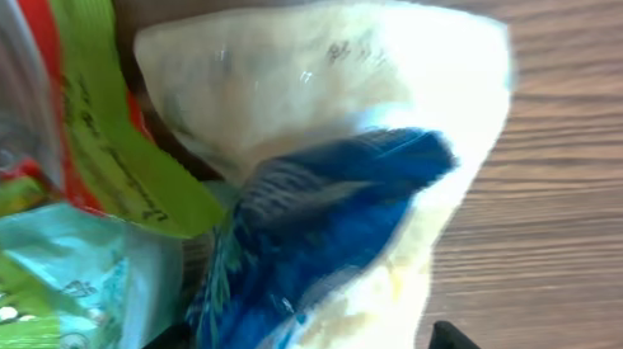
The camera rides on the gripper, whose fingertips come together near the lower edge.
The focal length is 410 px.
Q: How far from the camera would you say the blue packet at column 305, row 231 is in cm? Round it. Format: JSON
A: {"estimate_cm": 9}
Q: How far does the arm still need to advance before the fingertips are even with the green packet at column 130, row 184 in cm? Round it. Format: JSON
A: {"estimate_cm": 3}
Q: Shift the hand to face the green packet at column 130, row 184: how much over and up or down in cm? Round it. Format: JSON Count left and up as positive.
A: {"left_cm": 4, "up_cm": 3}
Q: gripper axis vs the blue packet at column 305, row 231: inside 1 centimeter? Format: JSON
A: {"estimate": false}
